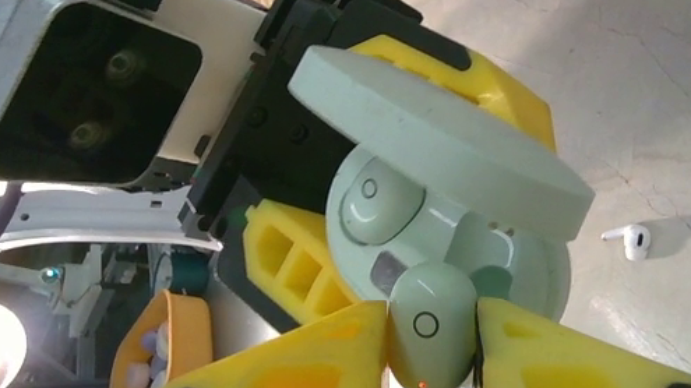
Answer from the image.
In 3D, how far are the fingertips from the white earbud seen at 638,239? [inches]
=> It's 11 in.
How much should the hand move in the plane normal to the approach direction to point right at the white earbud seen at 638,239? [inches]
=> Go 5 in right and 6 in down.
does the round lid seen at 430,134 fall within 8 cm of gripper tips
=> Yes
